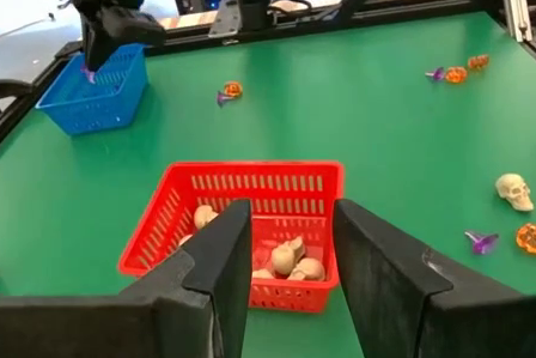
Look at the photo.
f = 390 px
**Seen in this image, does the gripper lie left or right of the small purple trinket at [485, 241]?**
left

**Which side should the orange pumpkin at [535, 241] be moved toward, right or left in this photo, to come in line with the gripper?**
left

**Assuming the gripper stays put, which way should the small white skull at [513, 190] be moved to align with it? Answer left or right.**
left

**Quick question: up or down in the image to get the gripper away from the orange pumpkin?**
up

